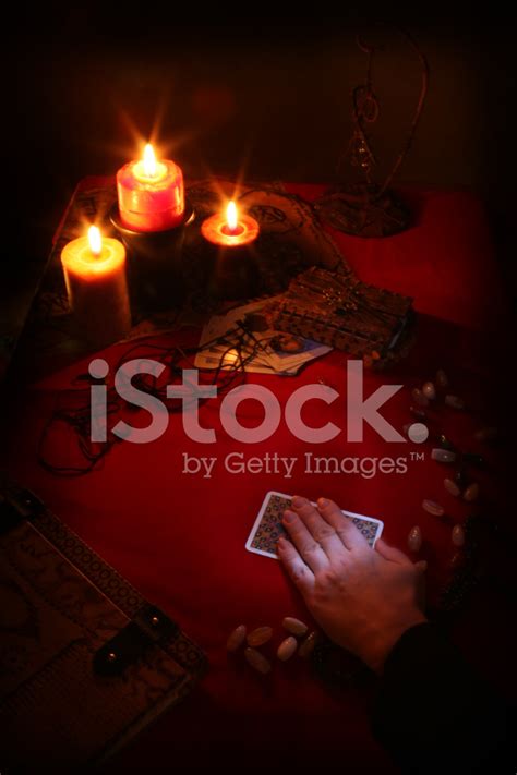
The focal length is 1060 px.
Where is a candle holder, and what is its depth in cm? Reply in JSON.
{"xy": [154, 262], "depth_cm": 100.9}
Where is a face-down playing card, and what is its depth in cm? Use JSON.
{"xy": [275, 528], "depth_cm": 85.9}
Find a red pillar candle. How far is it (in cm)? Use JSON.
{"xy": [97, 287], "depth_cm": 96.7}
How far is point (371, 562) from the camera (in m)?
0.822
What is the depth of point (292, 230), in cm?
114.3
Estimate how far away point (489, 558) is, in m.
0.837
